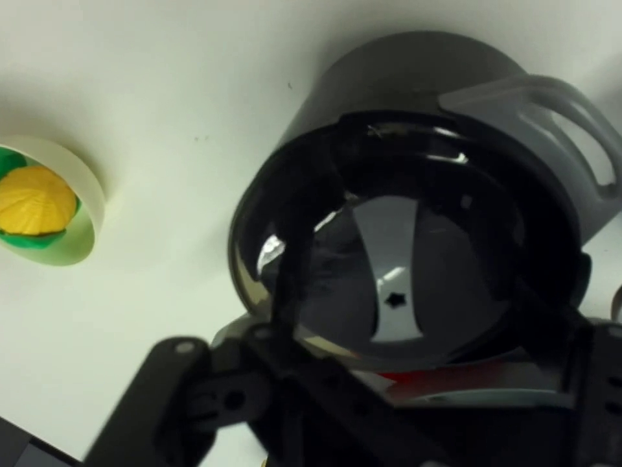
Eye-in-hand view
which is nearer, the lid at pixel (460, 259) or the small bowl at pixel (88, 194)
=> the lid
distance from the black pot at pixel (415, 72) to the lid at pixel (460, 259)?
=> about 2.4 inches
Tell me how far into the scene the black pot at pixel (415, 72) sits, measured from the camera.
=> about 5.9 inches
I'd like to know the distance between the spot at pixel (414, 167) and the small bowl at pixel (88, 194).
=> about 7.4 inches
